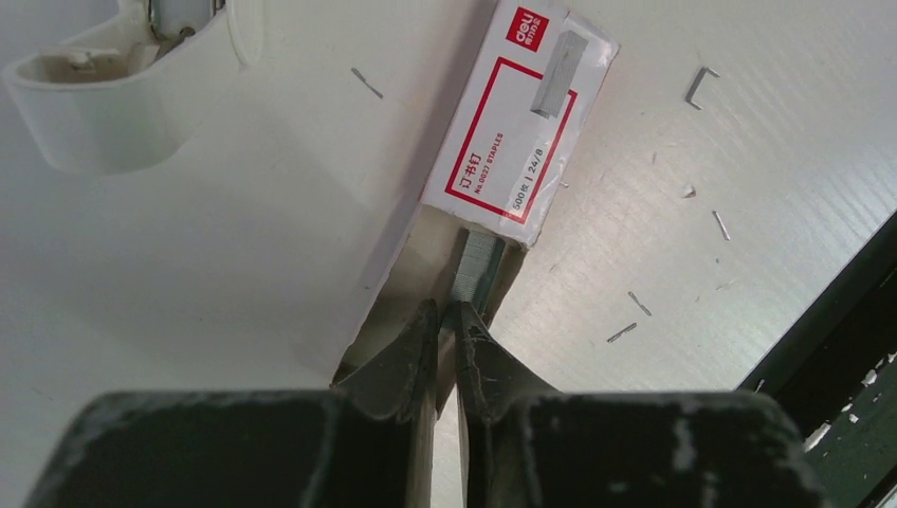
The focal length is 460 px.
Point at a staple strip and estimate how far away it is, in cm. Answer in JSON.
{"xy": [480, 259], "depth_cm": 14.9}
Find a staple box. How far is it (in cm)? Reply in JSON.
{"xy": [518, 121], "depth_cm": 13.5}
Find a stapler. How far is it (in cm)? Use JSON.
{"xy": [127, 101], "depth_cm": 7.6}
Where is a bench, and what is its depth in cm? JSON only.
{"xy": [212, 266], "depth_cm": 14.4}
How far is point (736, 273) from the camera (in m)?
0.17
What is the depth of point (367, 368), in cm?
9.0
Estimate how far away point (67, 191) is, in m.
0.14
